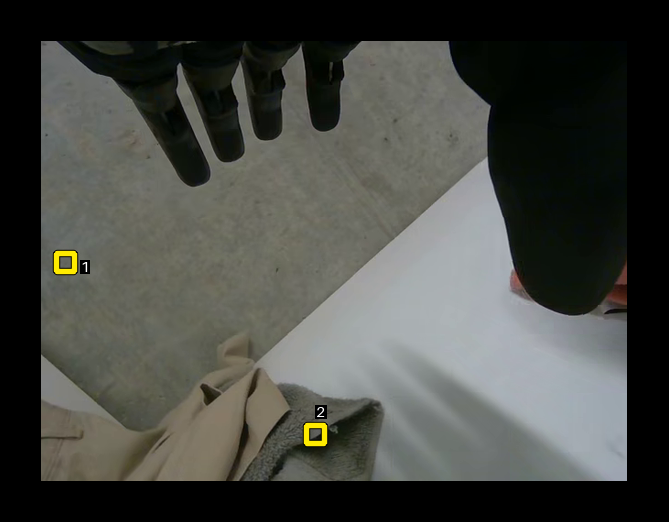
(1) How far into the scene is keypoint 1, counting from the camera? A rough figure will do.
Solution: It's roughly 557 millimeters from the lens.
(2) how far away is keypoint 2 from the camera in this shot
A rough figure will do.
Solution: It's 250 millimeters away.
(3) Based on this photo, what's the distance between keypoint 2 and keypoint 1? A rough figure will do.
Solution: 525 millimeters or so.
